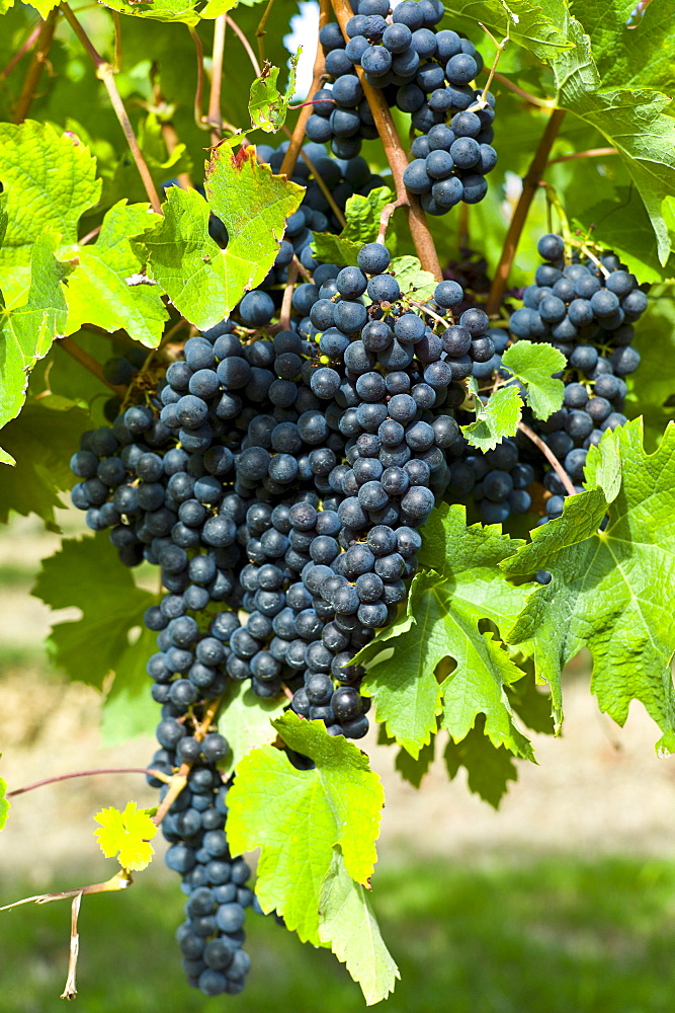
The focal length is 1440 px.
Measure longest side of the grape bunch at (277, 516). (Unit: inches) 12.9
Measure longest side of the grape leaf at (449, 637). (Unit: inches) 3.8
Can I get the width of the grape bunch at (277, 516)? (Unit: inches) 5.4
gripper aperture needed for the grape cluster at (587, 377)? (Unit: inches) 2.2
